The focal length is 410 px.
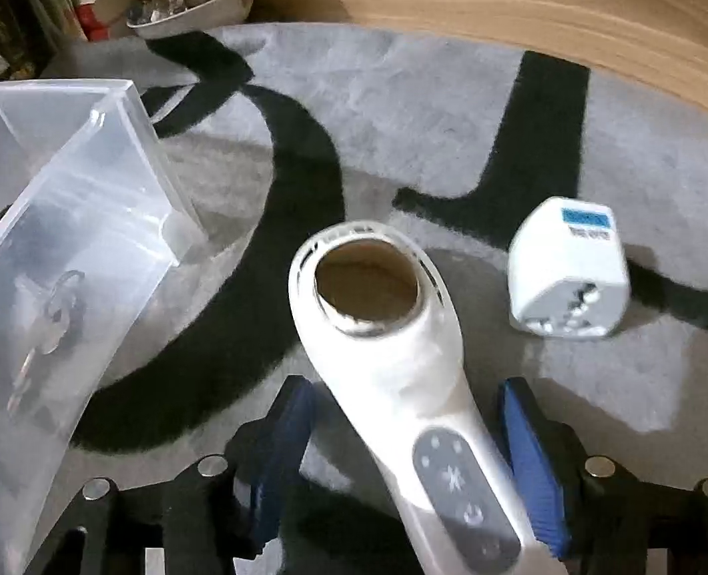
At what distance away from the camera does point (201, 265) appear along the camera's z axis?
0.509 feet

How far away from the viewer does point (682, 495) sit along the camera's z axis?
0.056 m

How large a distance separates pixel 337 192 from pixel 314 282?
7.0cm

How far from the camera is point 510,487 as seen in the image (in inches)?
3.46

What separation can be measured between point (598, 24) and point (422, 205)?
0.670 feet

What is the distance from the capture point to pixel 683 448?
0.097 meters

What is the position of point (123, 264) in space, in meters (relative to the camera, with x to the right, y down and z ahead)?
(-0.101, -0.010, 0.160)

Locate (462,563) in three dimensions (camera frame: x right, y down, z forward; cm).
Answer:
(2.4, 6.6, 7.9)

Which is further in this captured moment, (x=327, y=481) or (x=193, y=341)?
(x=193, y=341)

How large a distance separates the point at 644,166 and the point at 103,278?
25.3cm

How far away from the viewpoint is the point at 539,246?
0.108 meters

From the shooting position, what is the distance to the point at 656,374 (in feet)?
0.367

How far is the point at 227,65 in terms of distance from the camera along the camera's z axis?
9.17 inches

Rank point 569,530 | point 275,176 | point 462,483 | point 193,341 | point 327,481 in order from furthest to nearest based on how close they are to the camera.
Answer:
point 275,176
point 193,341
point 327,481
point 462,483
point 569,530

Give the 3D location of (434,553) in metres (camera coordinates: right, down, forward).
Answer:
(0.017, 0.064, 0.082)

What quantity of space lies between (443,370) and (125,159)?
0.382 feet

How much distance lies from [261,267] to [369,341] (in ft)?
0.226

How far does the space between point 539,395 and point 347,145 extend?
0.131 m

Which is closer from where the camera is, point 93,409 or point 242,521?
point 242,521

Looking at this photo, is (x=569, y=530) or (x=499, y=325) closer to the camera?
(x=569, y=530)

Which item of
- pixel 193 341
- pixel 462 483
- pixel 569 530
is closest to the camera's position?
pixel 569 530

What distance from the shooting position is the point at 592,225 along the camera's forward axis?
10.3 centimetres

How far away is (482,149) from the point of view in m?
0.169
